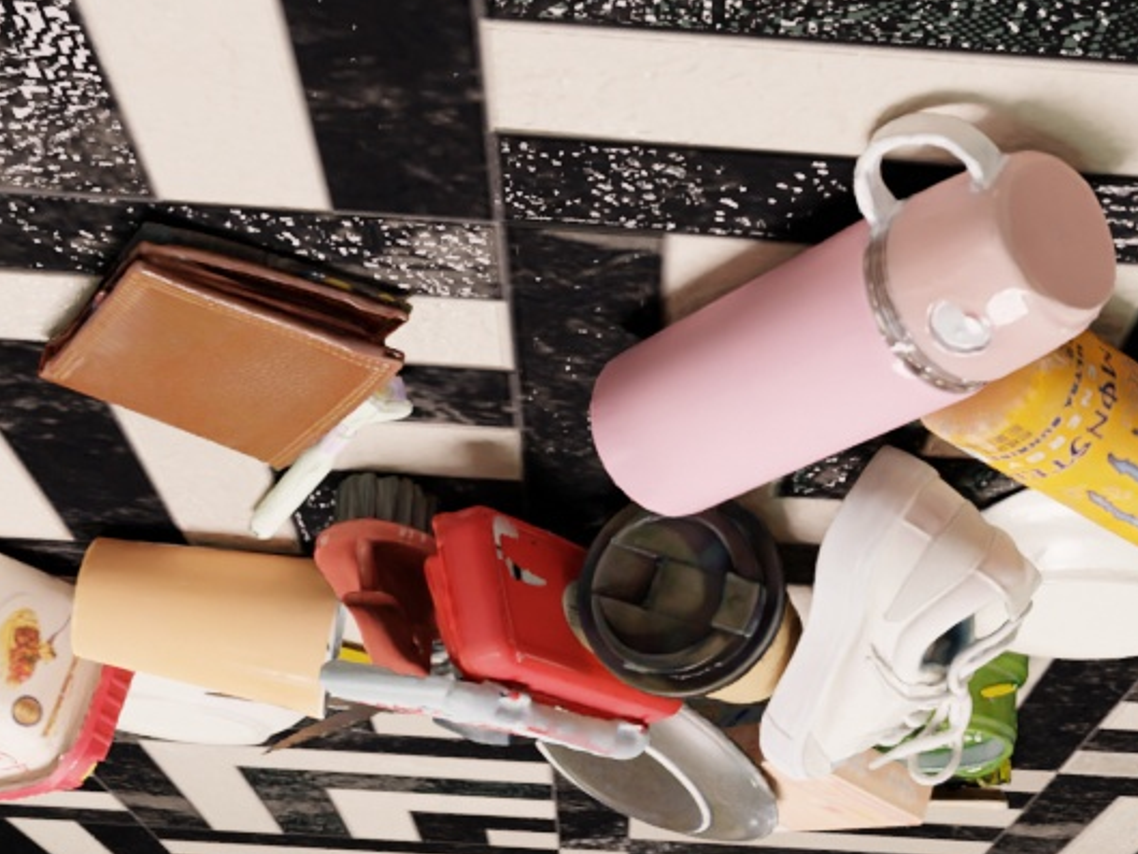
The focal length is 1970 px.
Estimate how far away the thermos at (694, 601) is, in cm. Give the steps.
Opposite edges: (564, 604), (790, 604)
Actual span parallel to the image plane ≈ 10.2 cm
Span in pixels = 790 − 564 = 226 px
Distance from the camera = focal length × actual span / span in pixels = 1970 × 10.2 / 226 = 88.9 cm
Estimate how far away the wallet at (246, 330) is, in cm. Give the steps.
Opposite edges: (97, 283), (379, 389)
Actual span parallel to the image plane ≈ 11.0 cm
Span in pixels = √((379 − 97)² + (389 − 283)²) = 301 px
Distance from the camera = focal length × actual span / span in pixels = 1970 × 11.0 / 301 = 72.0 cm
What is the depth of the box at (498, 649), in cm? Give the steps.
Opposite edges: (316, 549), (678, 710)
Actual span parallel to the image plane ≈ 17.9 cm
Span in pixels = √((678 − 316)² + (710 − 549)²) = 396 px
Distance from the camera = focal length × actual span / span in pixels = 1970 × 17.9 / 396 = 89.0 cm
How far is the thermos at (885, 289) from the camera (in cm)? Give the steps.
Opposite edges: (592, 438), (1087, 180)
Actual span parallel to the image plane ≈ 18.3 cm
Span in pixels = √((1087 − 592)² + (438 − 180)²) = 558 px
Distance from the camera = focal length × actual span / span in pixels = 1970 × 18.3 / 558 = 64.6 cm
